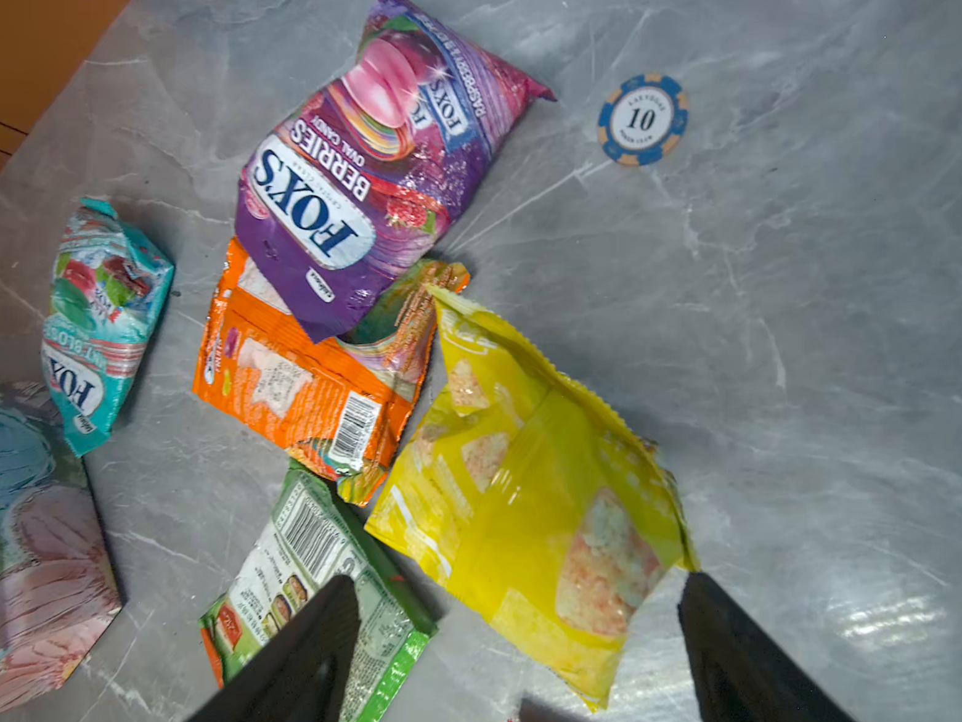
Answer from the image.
In the frame, the orange packet at (328,396) relative to the teal snack packet at (110,278) is on the right.
Toward the green packet at (316,543), the orange packet at (328,396) must move in the image in this vertical direction: down.
If the green packet at (316,543) were picked up and set down at the teal snack packet at (110,278), it would have traveled across the image to the left.
The teal snack packet at (110,278) is the target; the vertical direction the green packet at (316,543) needs to travel in the image is up.
